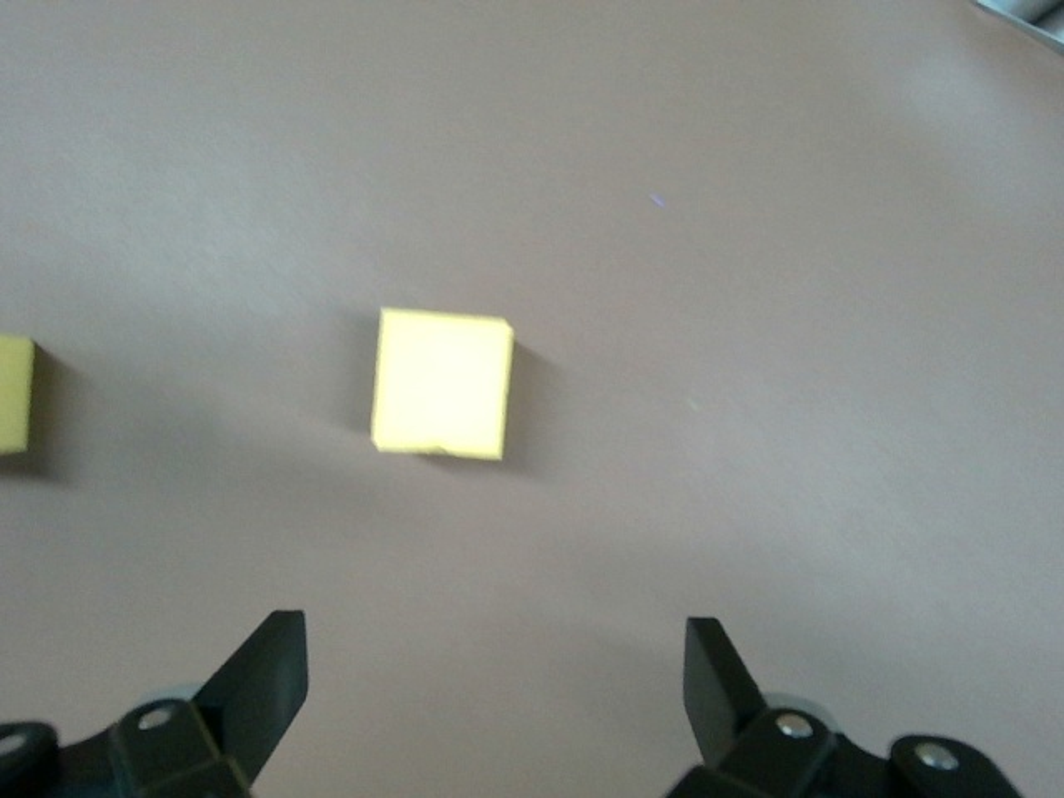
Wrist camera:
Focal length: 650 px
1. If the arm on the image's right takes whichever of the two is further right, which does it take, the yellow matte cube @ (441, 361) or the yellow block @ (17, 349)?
the yellow matte cube
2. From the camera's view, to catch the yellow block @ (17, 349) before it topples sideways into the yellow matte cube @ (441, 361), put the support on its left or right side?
right
